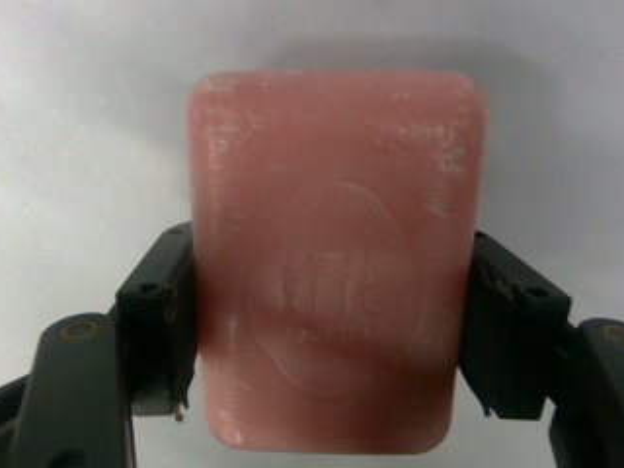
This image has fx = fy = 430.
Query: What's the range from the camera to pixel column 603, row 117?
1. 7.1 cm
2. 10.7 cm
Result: 2
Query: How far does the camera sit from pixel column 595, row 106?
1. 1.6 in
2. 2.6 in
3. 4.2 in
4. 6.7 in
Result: 3
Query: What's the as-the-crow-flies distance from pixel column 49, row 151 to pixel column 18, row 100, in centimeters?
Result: 1.4 cm.
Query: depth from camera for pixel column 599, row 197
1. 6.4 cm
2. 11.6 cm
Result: 2
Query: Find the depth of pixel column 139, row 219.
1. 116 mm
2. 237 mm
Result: 1
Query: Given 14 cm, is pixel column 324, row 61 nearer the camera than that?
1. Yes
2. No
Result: 1
